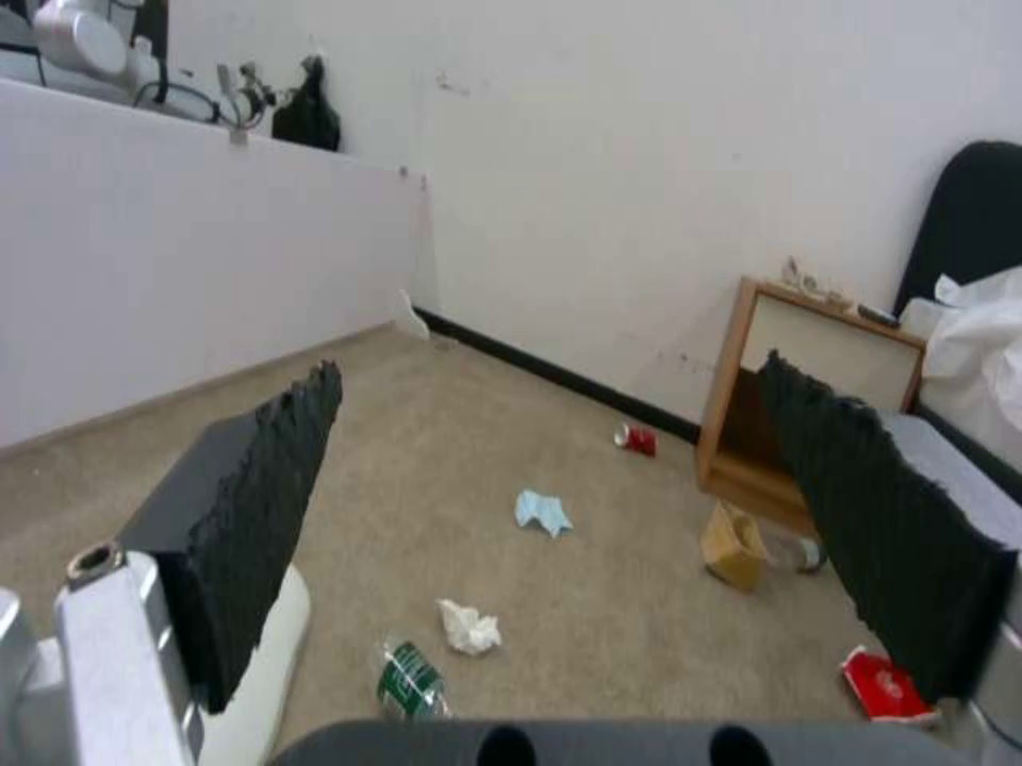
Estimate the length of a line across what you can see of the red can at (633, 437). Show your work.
Real size ≈ 11.8 cm
Opposite edges: (615, 432), (656, 444)
Size in the image = √((656 - 615)² + (444 - 432)²) = 43 px
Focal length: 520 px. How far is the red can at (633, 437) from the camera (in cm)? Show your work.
Distance from the camera = focal length × real size / size in the image = 520 × 11.8 / 43 = 142.7 cm
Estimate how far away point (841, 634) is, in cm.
100.1
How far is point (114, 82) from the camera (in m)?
1.07
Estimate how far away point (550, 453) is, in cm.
132.0
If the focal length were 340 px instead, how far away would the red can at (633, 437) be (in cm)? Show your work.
Distance from the camera = focal length × real size / size in the image = 340 × 11.8 / 43 = 93.3 cm
